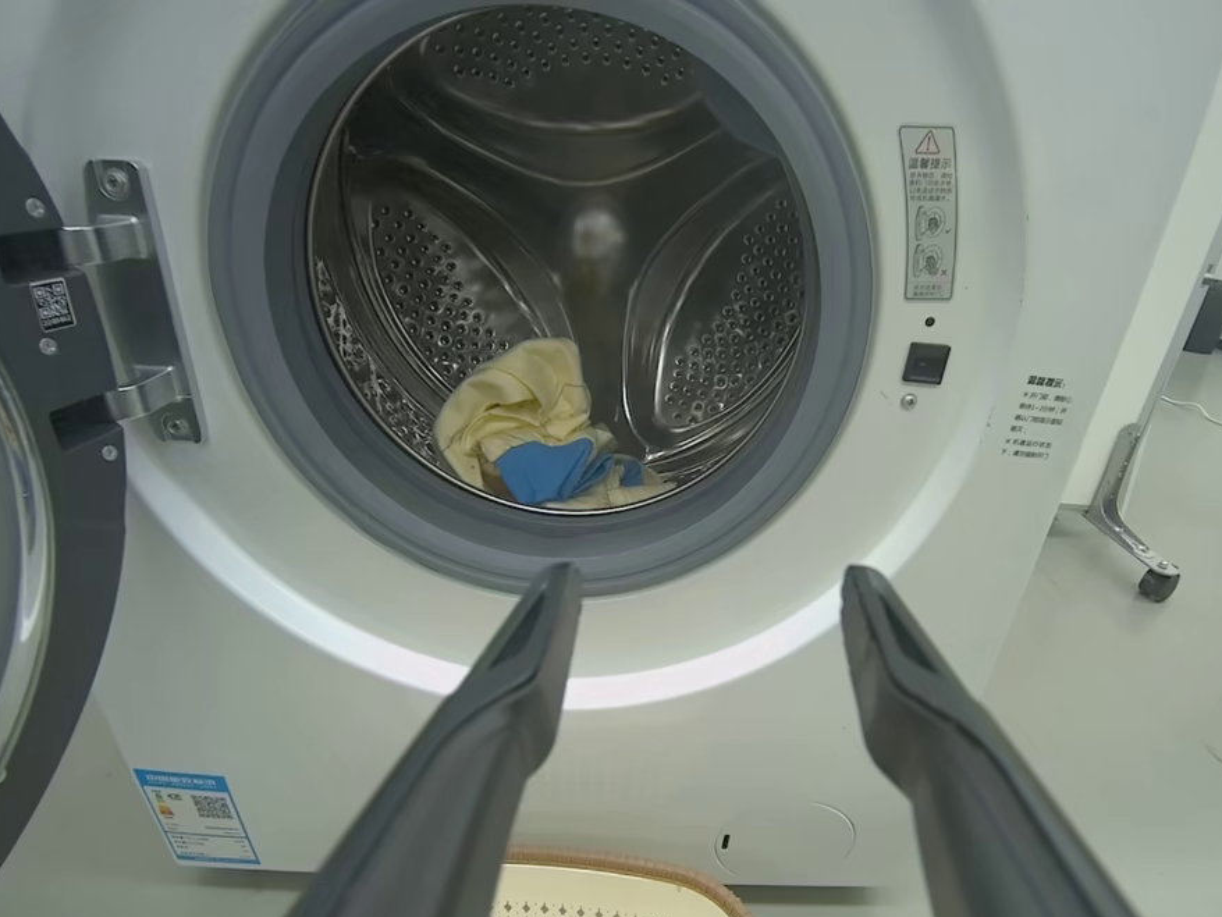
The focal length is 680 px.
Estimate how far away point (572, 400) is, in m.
0.51
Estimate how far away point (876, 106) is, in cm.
29.5
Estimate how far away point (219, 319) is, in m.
0.32
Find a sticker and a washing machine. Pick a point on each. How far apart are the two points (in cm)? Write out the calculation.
Sticker: pixel (926, 141), depth ≈ 30.2 cm
Washing machine: pixel (202, 220), depth ≈ 30.2 cm
Difference in the image plane ≈ 33.0 cm
Depth difference = 30.2 - 30.2 = 0.0 cm
Distance = √(difference in the image plane² + depth difference²) = √(33.0² + 0.0²) = 33.0 cm
